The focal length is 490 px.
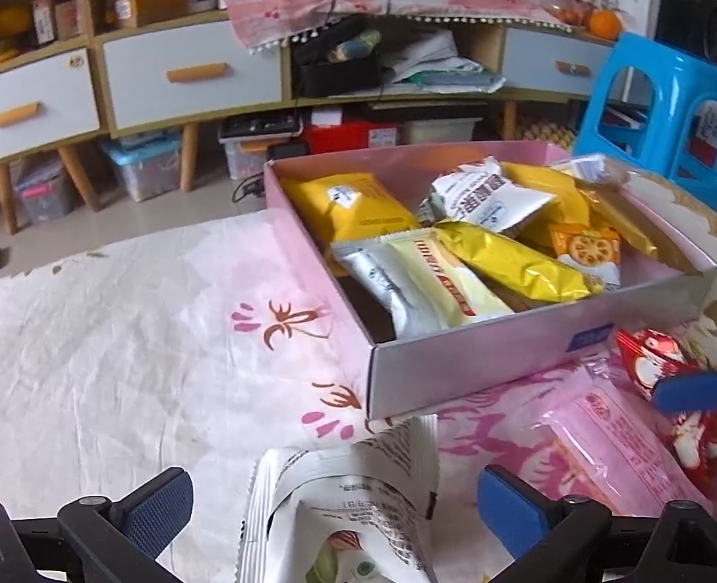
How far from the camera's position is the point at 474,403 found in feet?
0.754

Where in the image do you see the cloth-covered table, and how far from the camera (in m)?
[74, 359], 0.243 m

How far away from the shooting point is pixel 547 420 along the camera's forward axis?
8.16 inches

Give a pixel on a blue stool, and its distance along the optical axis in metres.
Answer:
(661, 94), 0.925 metres

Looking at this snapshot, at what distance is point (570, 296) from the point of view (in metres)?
0.219

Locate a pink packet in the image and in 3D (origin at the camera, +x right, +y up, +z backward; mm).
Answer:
[621,451], at (111, -63, -177)

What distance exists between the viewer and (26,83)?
75.9 cm

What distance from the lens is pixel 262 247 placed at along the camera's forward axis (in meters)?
0.331

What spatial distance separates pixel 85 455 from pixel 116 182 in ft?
3.467

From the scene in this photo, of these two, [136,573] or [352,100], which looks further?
[352,100]

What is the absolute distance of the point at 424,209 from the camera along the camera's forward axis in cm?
31.4

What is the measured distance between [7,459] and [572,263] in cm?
33.1

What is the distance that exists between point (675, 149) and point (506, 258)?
3.383ft

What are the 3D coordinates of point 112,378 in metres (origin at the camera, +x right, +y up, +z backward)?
(-0.130, -0.043, -0.234)

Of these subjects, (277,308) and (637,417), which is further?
(277,308)

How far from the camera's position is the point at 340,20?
943 millimetres

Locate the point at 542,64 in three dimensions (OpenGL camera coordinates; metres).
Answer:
(0.486, 0.615, -1.148)

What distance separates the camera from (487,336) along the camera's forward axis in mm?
206

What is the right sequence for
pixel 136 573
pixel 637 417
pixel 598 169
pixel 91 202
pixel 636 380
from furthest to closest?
pixel 91 202 > pixel 598 169 > pixel 636 380 > pixel 637 417 > pixel 136 573

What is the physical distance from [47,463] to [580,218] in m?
0.341

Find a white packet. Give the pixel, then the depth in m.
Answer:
(344, 523), 0.137 m
